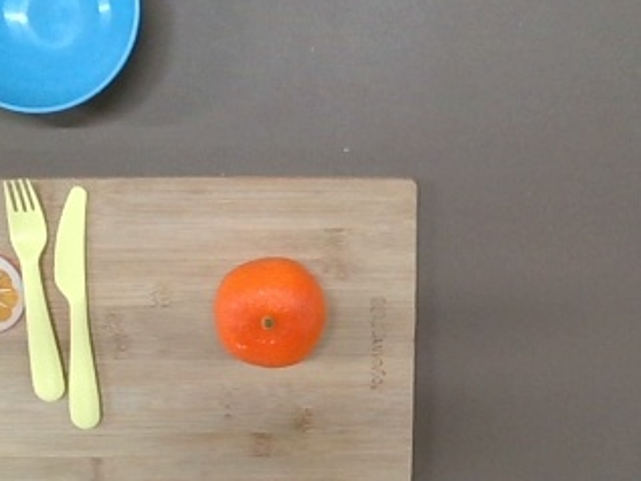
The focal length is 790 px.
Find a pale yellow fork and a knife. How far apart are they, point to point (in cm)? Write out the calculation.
Pale yellow fork: pixel (27, 227), depth: about 53.9 cm
Knife: pixel (71, 231), depth: about 54.2 cm
Difference in the image plane: about 3.0 cm
Depth difference = 54.2 - 53.9 = 0.3 cm
Straight-line distance = sqrt(difference in the image plane^2 + depth difference^2) = sqrt(3.0^2 + 0.3^2) = 3.0 cm
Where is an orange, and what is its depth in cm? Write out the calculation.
Pixel: (269, 306)
Opposite edges: (215, 312), (326, 312)
Size in pixels = 326 - 215 = 111 px
Real size: about 7.2 cm
Depth = focal length * real size / size in pixels = 790 * 7.2 / 111 = 51.2 cm
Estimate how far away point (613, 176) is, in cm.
55.6
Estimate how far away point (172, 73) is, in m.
0.541
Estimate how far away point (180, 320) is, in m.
0.556
